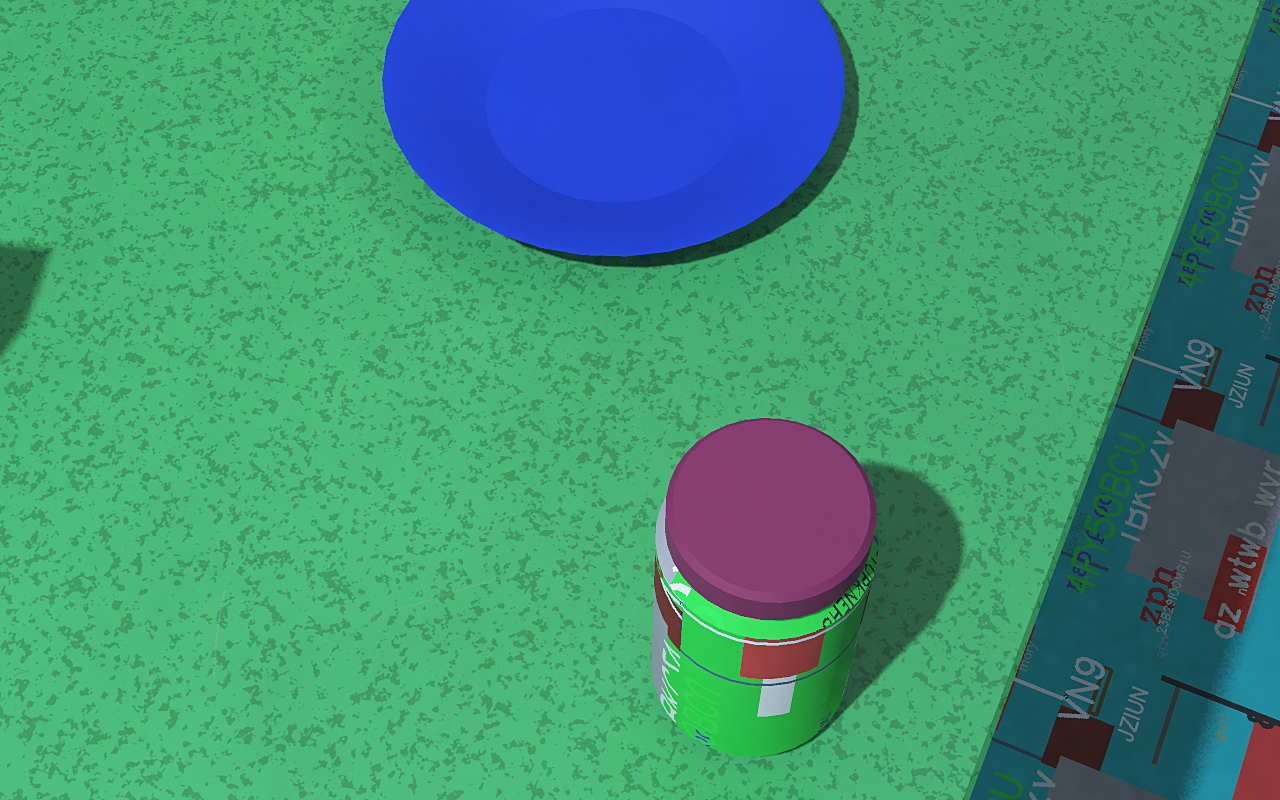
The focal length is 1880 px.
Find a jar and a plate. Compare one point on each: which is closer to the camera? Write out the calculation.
Jar: pixel (760, 584), depth: about 51.6 cm
Plate: pixel (613, 114), depth: about 75.0 cm
Comparison: 51.6 < 75.0
Answer: jar
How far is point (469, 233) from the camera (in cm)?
72.2
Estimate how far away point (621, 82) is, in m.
0.759
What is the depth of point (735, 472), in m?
0.535
